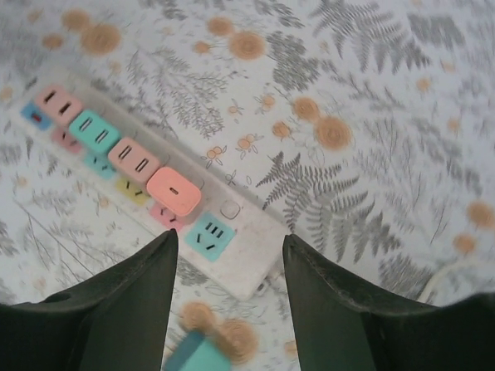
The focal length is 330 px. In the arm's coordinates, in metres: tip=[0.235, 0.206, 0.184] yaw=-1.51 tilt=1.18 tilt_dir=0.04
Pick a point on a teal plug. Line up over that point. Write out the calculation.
Teal plug: pixel (197, 367)
Spot straight below the gripper: (224, 269)
Offset right in the picture ≈ -0.021 m
Offset up in the picture ≈ -0.079 m
Picture right, in the arm's axes = (cos(yaw), sin(yaw)) = (cos(-1.51), sin(-1.51)) = (0.061, -0.998)
Picture up, in the arm's axes = (-sin(yaw), cos(yaw)) = (0.998, 0.061)
Move = offset right × picture right + offset up × picture up = -0.021 × (0.061, -0.998) + (-0.079) × (0.998, 0.061) = (-0.080, 0.016) m
New position = tip + move = (0.235, 0.206) + (-0.080, 0.016) = (0.155, 0.222) m
Length of the move = √((-0.080)² + 0.016²) = 0.082 m
Lined up already (within 0.02 m)? 0.082 ≥ 0.02, so no
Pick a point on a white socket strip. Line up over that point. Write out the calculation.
White socket strip: pixel (252, 252)
Spot straight below the gripper: (224, 269)
Offset right in the picture ≈ 0.026 m
Offset up in the picture ≈ 0.015 m
Picture right, in the arm's axes = (cos(yaw), sin(yaw)) = (cos(-1.51), sin(-1.51)) = (0.061, -0.998)
Picture up, in the arm's axes = (-sin(yaw), cos(yaw)) = (0.998, 0.061)
Move = offset right × picture right + offset up × picture up = 0.026 × (0.061, -0.998) + 0.015 × (0.998, 0.061) = (0.017, -0.025) m
New position = tip + move = (0.235, 0.206) + (0.017, -0.025) = (0.252, 0.181) m
Length of the move = √(0.017² + (-0.025)²) = 0.030 m
Lined up already (within 0.02 m)? 0.030 ≥ 0.02, so no
